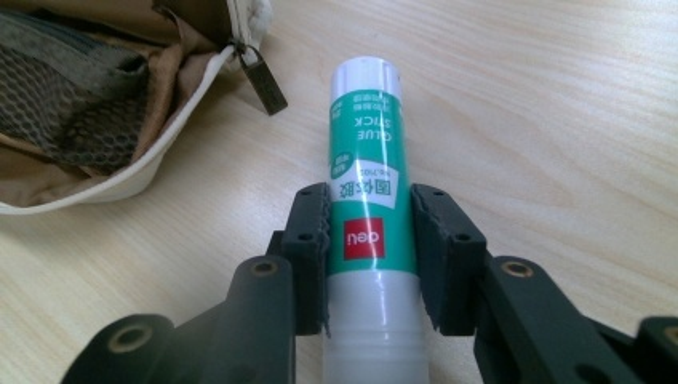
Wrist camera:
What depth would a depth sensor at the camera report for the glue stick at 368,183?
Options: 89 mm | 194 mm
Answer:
89 mm
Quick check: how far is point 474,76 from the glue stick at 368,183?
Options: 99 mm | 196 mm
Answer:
99 mm
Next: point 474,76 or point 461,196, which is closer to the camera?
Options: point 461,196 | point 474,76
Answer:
point 461,196
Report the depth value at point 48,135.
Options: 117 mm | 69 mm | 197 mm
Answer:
117 mm
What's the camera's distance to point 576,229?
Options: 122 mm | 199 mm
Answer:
122 mm
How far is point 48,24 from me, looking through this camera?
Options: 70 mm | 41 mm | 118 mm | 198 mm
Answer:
118 mm
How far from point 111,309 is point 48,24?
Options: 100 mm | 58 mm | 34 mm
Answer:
100 mm
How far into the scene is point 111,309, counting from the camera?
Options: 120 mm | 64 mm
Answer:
120 mm
